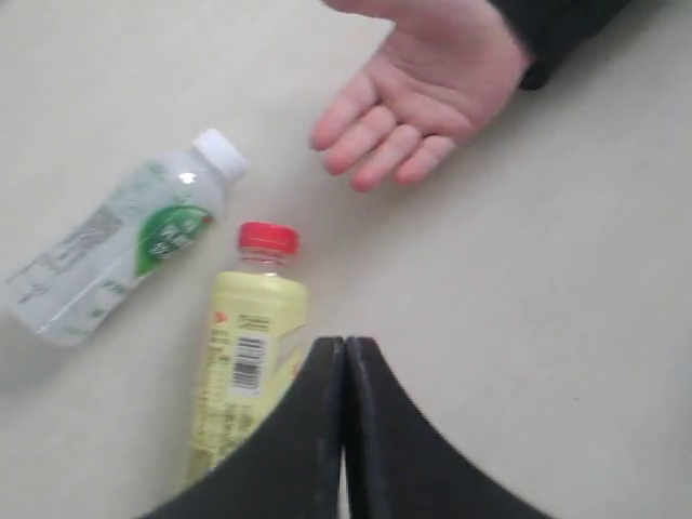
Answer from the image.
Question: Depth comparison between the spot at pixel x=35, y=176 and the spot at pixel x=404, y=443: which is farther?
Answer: the spot at pixel x=35, y=176

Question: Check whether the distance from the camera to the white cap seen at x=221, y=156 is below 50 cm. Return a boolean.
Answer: true

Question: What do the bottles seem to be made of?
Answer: They seem to be made of plastic.

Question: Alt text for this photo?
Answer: An open hand reaches over a pale surface where two bottles lie beside a dark gripper.

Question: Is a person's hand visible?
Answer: Yes, near the top.

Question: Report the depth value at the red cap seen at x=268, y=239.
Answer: 35.0 cm

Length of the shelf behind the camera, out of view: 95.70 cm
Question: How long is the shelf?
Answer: The shelf is 95.70 cm long.

